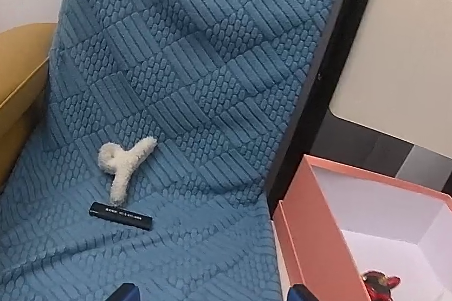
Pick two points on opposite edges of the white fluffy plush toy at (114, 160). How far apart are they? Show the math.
Real size ≈ 5.6 cm
Opposite edges: (98, 152), (134, 171)
Size in the image = sqrt((134 - 98)^2 + (171 - 152)^2) = 41 px
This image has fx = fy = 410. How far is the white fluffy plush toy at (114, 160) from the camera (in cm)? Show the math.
Depth = focal length * real size / size in the image = 410 * 5.6 / 41 = 56.0 cm
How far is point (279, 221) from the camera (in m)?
0.600
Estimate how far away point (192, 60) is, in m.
0.521
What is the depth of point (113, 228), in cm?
49.9
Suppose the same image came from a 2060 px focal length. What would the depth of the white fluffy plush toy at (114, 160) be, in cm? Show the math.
Depth = focal length * real size / size in the image = 2060 * 5.6 / 41 = 281.4 cm
